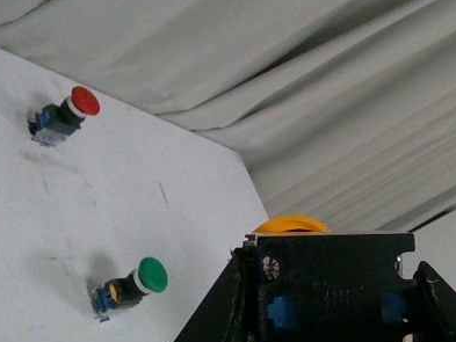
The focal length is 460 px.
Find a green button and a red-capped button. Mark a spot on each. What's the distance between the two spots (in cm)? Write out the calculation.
Green button: pixel (151, 271), depth ≈ 46.2 cm
Red-capped button: pixel (85, 100), depth ≈ 51.1 cm
Difference in the image plane ≈ 19.9 cm
Depth difference = 51.1 - 46.2 = 4.9 cm
Distance = √(difference in the image plane² + depth difference²) = √(19.9² + 4.9²) = 20.5 cm
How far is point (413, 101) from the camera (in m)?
0.998
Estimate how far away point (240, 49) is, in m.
0.696
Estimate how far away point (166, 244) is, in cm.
63.9
